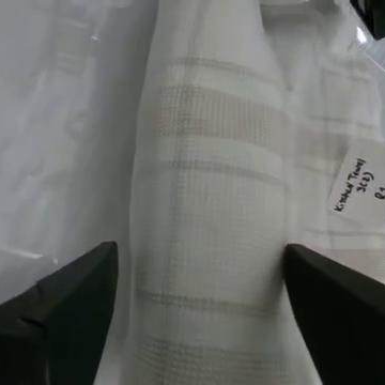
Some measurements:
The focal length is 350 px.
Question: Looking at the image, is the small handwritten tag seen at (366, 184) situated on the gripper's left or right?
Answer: My answer: right.

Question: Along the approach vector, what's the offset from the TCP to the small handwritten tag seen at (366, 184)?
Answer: The small handwritten tag seen at (366, 184): 99 millimeters.

